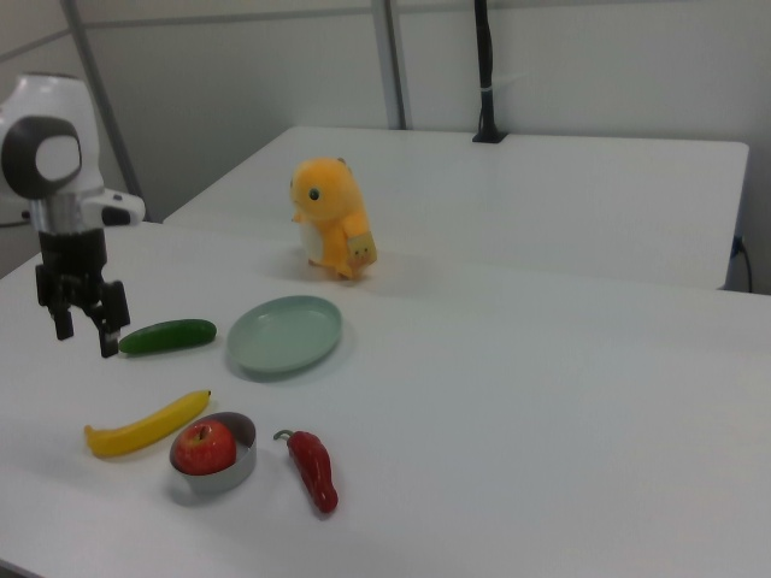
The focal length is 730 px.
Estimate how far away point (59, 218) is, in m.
0.867
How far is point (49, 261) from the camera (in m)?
0.898
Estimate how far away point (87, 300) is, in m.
0.925
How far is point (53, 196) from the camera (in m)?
0.857
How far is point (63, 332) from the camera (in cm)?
98.9
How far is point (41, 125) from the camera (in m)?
0.779
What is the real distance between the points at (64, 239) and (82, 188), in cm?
7.1
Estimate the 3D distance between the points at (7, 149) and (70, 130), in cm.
8.5
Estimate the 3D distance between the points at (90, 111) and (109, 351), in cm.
29.9
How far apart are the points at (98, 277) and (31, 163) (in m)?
0.196
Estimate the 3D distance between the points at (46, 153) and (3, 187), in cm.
5.6
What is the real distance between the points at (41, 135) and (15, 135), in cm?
2.6
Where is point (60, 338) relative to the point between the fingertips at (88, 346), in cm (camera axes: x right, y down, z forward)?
-4.3, -0.9, 1.3
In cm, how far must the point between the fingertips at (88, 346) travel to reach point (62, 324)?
5.0
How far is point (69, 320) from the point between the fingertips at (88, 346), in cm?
5.0
